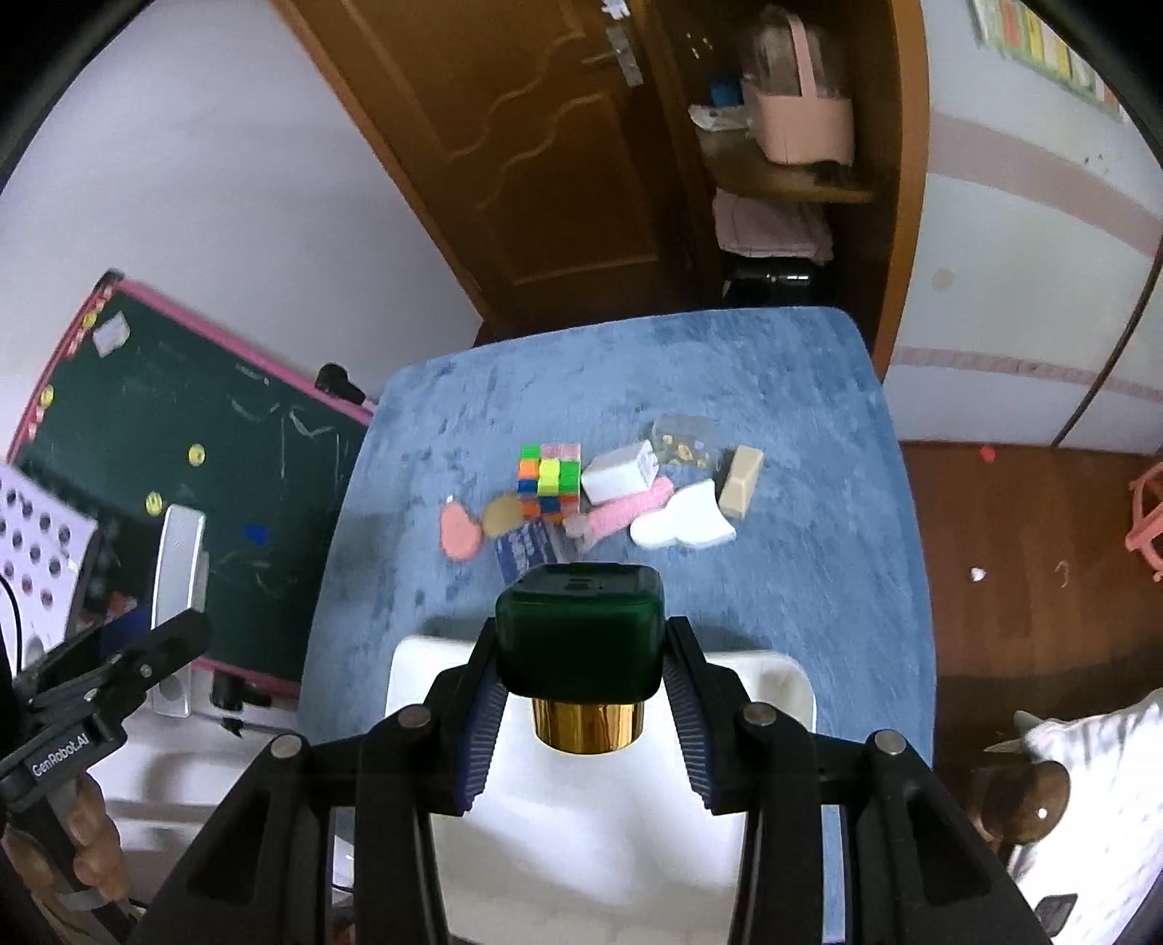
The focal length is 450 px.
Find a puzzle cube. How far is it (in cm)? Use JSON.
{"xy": [551, 467], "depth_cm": 38.0}
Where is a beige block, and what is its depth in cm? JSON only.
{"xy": [736, 493], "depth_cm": 34.2}
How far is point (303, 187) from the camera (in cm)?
70.5
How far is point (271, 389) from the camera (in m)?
0.570
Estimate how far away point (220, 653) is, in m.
0.454
